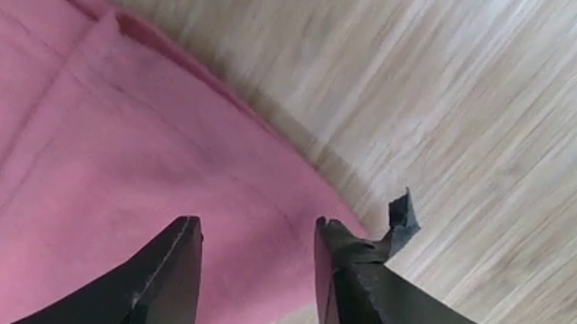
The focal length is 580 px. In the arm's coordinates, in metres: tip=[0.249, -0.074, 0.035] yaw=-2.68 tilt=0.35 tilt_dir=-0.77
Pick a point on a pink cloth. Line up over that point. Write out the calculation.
Pink cloth: pixel (0, 131)
Going straight down, the gripper lands at: (267, 179)
Error right in the picture ≈ -0.079 m
Error up in the picture ≈ 0.011 m
Picture right, in the arm's axes = (cos(yaw), sin(yaw)) = (cos(-2.68), sin(-2.68)) = (-0.895, -0.445)
Picture up, in the arm's axes = (-sin(yaw), cos(yaw)) = (0.445, -0.895)
Move = error right * picture right + error up * picture up = -0.079 * (-0.895, -0.445) + 0.011 * (0.445, -0.895) = (0.076, 0.025) m
Goal = tip + move = (0.249, -0.074) + (0.076, 0.025) = (0.325, -0.049) m
Length of the move = sqrt(0.076^2 + 0.025^2) = 0.080 m
Lined up before moving (within 0.02 m)? 0.080 >= 0.02, so no
